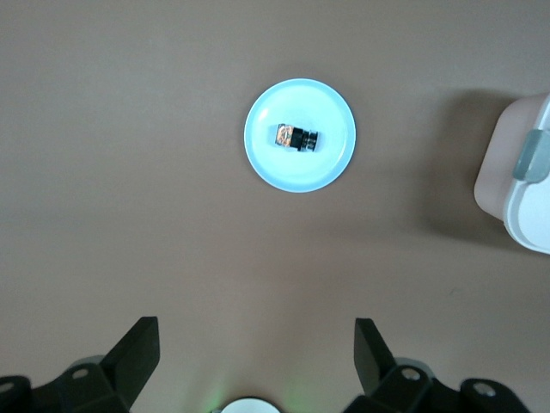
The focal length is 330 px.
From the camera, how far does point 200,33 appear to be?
0.539 meters

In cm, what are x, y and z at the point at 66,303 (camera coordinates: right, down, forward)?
(-42.7, 18.8, 66.8)

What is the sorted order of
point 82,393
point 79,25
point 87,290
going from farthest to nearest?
point 87,290 > point 79,25 > point 82,393

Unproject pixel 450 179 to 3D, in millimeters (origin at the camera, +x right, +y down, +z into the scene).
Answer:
(303, -54, 581)

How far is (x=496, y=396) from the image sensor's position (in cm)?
9.2

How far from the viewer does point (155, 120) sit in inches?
22.65

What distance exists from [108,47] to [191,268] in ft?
1.339

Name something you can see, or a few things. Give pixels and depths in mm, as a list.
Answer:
- tiny orange switch (296, 136): 542 mm
- blue plate (331, 164): 573 mm

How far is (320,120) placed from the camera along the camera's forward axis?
0.558m

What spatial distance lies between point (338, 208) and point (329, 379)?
1.202 feet

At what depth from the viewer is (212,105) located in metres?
0.566

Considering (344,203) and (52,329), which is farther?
(52,329)

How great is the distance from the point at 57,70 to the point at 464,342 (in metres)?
0.903

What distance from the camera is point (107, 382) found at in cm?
10.1

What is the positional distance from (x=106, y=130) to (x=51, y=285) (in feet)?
1.103

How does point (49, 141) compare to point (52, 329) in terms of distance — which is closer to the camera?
point (49, 141)

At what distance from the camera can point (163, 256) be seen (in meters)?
0.636

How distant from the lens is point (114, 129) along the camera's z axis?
1.907 ft
